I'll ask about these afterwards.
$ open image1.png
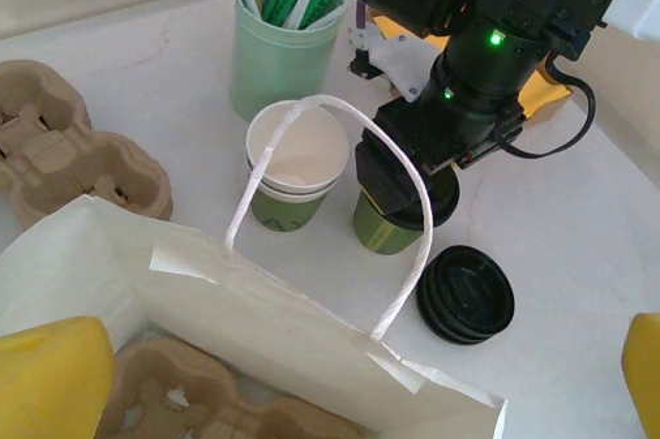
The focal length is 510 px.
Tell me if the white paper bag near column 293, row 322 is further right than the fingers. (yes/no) No.
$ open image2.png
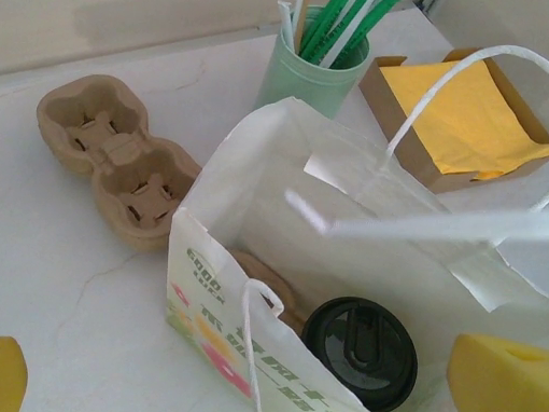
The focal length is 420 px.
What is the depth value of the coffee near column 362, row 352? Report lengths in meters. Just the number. 0.314
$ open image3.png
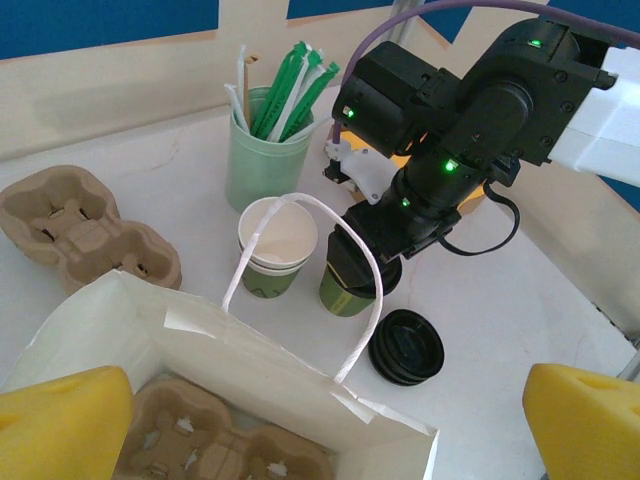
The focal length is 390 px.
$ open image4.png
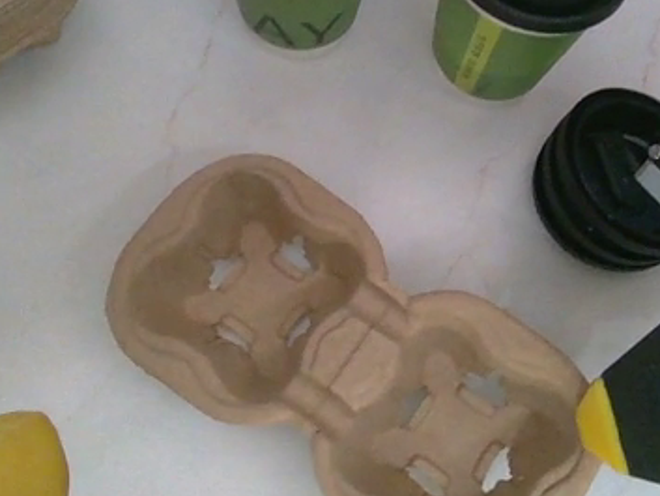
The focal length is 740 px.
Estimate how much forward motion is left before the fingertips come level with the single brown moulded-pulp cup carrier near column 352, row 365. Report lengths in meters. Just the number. 0.176
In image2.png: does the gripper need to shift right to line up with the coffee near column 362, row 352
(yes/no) Yes.
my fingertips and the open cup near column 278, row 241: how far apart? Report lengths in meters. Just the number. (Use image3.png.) 0.344
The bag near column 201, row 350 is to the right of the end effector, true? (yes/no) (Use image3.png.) No.
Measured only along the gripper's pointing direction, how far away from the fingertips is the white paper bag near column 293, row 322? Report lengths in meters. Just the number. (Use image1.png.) 0.138
